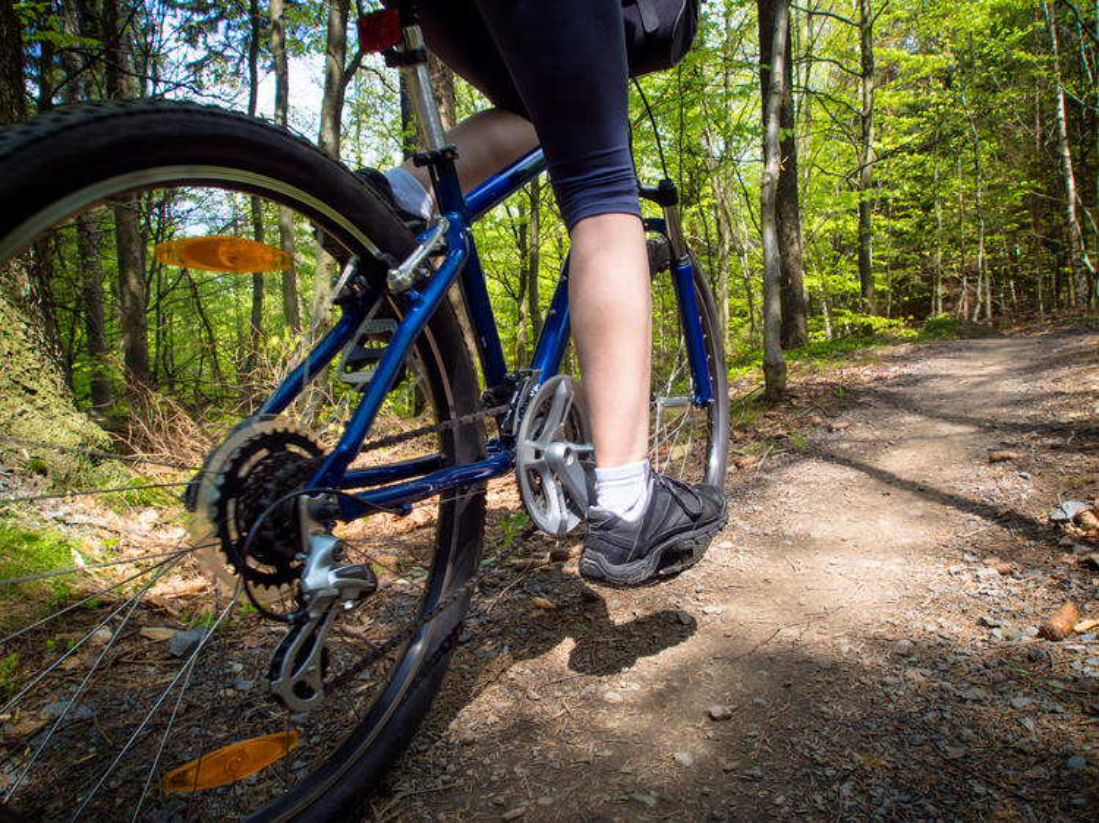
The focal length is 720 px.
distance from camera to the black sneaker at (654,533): 77.1 cm
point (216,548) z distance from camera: 59.4 cm
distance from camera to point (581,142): 71.8 cm
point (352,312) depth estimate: 71.8 cm
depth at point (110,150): 49.9 cm
